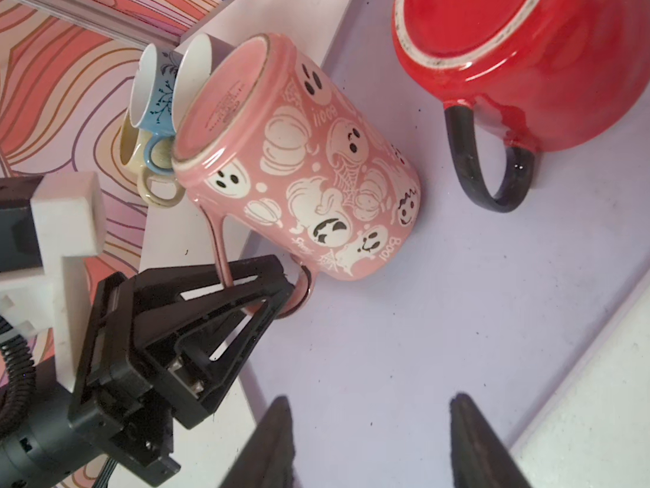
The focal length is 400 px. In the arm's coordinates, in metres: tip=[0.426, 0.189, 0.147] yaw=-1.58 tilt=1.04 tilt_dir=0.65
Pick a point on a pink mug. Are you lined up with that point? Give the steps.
Pink mug: pixel (286, 163)
Going straight down, the gripper lands at: (561, 366)
Gap right in the picture ~ -0.072 m
Gap up in the picture ~ 0.083 m
Picture right, in the arm's axes = (cos(yaw), sin(yaw)) = (cos(-1.58), sin(-1.58)) = (-0.009, -1.000)
Picture up, in the arm's axes = (-sin(yaw), cos(yaw)) = (1.000, -0.009)
Move = gap right * picture right + gap up * picture up = -0.072 * (-0.009, -1.000) + 0.083 * (1.000, -0.009) = (0.084, 0.071) m
Goal = tip + move = (0.426, 0.189) + (0.084, 0.071) = (0.510, 0.260) m
Distance to move = sqrt(0.084**2 + 0.071**2) = 0.110 m
Lined up (within 0.02 m)? 0.110 >= 0.02, so no
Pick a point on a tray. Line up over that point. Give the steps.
Tray: pixel (482, 313)
Going straight down, the gripper lands at: (561, 366)
Gap right in the picture ~ -0.037 m
Gap up in the picture ~ 0.022 m
Picture right, in the arm's axes = (cos(yaw), sin(yaw)) = (cos(-1.58), sin(-1.58)) = (-0.009, -1.000)
Picture up, in the arm's axes = (-sin(yaw), cos(yaw)) = (1.000, -0.009)
Move = gap right * picture right + gap up * picture up = -0.037 * (-0.009, -1.000) + 0.022 * (1.000, -0.009) = (0.022, 0.037) m
Goal = tip + move = (0.426, 0.189) + (0.022, 0.037) = (0.448, 0.226) m
Distance to move = sqrt(0.022**2 + 0.037**2) = 0.043 m
Lined up to begin with (within 0.02 m)? 0.043 >= 0.02, so no
